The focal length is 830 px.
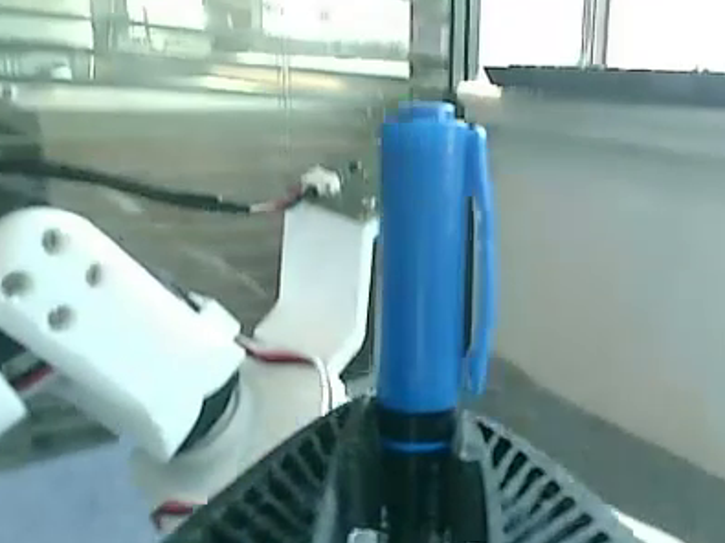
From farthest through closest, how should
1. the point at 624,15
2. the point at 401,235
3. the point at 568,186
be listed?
the point at 624,15 > the point at 568,186 > the point at 401,235

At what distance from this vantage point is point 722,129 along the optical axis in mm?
511

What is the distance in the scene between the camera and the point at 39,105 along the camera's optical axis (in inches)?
25.52

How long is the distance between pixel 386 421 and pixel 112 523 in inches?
19.32

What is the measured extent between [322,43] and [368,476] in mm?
665

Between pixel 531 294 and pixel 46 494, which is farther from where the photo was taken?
pixel 531 294

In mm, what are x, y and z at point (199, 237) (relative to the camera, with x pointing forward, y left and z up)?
(716, 135, 28)

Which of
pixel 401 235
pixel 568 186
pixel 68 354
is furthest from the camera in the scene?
pixel 568 186

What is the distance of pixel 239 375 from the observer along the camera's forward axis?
21.3cm

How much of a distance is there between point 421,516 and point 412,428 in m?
0.01

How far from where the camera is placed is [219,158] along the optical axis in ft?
2.36

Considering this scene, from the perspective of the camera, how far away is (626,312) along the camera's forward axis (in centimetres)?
64.6

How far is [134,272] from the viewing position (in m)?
0.17

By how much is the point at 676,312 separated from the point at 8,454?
1.697 ft

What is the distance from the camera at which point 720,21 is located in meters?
0.93

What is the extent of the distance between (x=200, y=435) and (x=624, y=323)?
0.52 meters

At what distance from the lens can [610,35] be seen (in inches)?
33.86

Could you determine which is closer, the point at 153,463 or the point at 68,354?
the point at 68,354

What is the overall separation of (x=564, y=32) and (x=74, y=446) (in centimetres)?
59.7

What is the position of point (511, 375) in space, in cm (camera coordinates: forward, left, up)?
(77.7, -14.1, -9.9)

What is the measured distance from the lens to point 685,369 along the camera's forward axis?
0.60m

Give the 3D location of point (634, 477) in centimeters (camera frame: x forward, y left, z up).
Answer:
(59.5, -20.0, -15.3)

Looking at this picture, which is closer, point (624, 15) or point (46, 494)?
point (46, 494)
